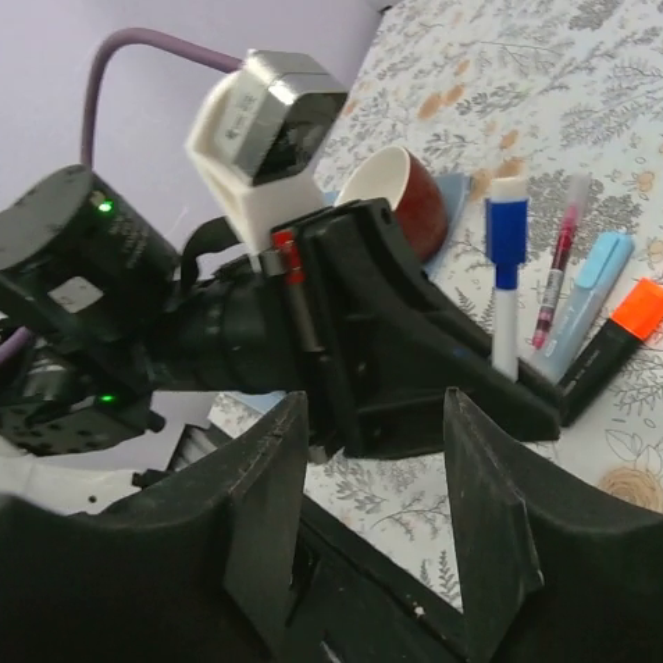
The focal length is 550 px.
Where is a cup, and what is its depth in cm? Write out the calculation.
Location: (391, 175)
Edges: (357, 168), (446, 226)
Size in pixels = √((446 - 357)² + (226 - 168)²) = 106 px
Physical size ≈ 10.7 cm
Distance = focal length × physical size / size in pixels = 550 × 10.7 / 106 = 55.5 cm
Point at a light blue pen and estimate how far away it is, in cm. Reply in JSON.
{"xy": [613, 246], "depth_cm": 36.2}
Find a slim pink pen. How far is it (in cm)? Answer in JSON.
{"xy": [577, 200], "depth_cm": 41.1}
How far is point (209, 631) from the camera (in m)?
0.069
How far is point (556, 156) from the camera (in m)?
0.457
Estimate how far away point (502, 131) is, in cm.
52.6
